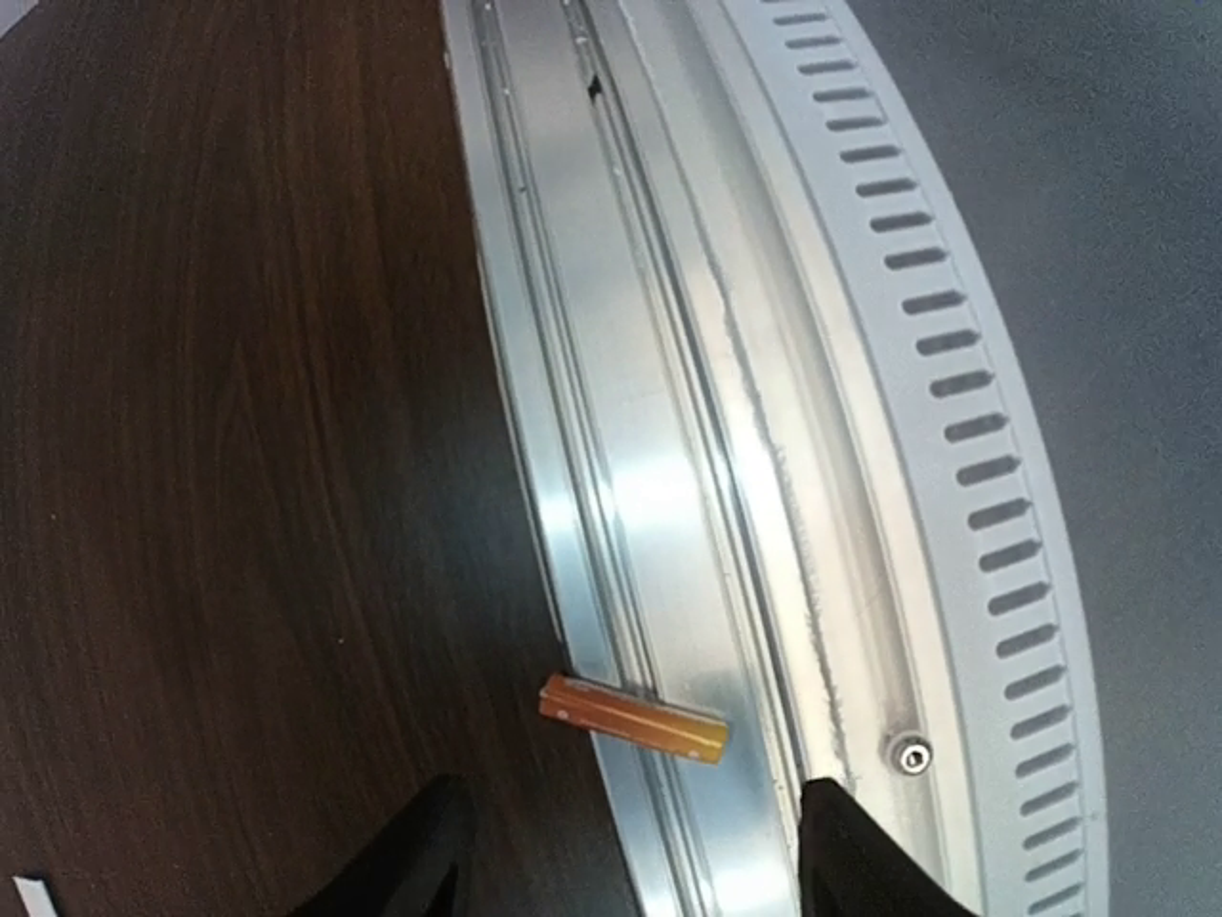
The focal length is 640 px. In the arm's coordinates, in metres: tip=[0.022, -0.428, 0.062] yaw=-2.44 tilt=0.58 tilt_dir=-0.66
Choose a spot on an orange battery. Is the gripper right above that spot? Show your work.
Orange battery: at (575, 702)
Where the gripper would land: (662, 737)
Gap right in the image ≈ -0.020 m
Gap up in the image ≈ 0.008 m
Image right, in the arm's axes = (cos(yaw), sin(yaw)) = (cos(-2.44), sin(-2.44)) = (-0.764, -0.645)
Image up, in the arm's axes = (-sin(yaw), cos(yaw)) = (0.645, -0.764)
Move = gap right · image right + gap up · image up = -0.020 · (-0.764, -0.645) + 0.008 · (0.645, -0.764) = (0.020, 0.007) m
New position = tip + move = (0.022, -0.428) + (0.020, 0.007) = (0.042, -0.421) m
Distance to move = √(0.020² + 0.007²) = 0.021 m
Lined up (within 0.02 m)? 0.021 ≥ 0.02, so no
